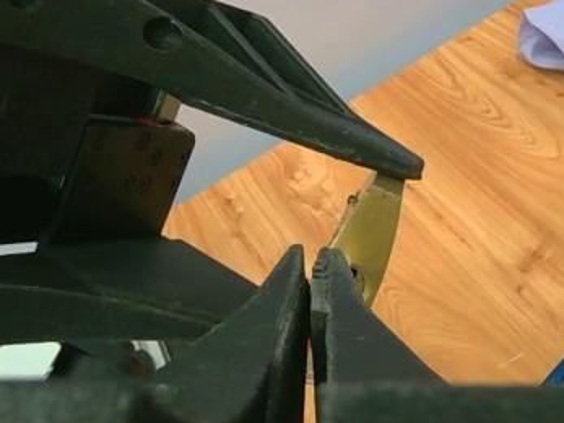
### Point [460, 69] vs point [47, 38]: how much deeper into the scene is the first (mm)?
Roughly 628 mm.

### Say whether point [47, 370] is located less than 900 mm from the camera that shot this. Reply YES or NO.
YES.

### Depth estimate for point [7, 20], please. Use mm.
Roughly 154 mm.

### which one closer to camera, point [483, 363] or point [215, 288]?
Point [215, 288].

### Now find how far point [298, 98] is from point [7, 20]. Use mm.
Roughly 76 mm.

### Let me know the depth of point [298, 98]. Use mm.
Roughly 194 mm.

